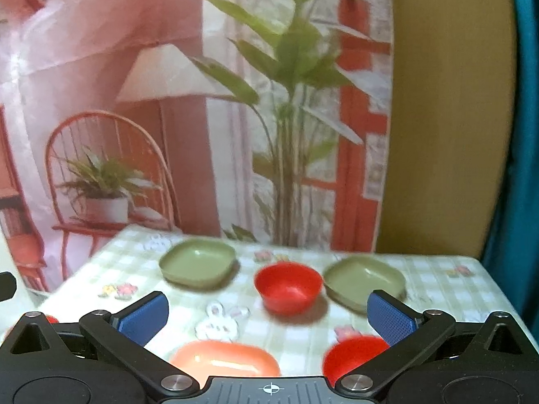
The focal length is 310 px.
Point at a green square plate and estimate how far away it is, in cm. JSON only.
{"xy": [198, 263], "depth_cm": 68.4}
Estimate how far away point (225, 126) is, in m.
0.690
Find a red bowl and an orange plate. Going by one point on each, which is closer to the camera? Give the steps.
Red bowl: at (287, 286), depth ~ 58.8 cm
Orange plate: at (207, 359), depth ~ 44.1 cm
Depths: 44.1 < 58.8
Answer: orange plate
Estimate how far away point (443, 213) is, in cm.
73.3
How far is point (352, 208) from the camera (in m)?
0.757
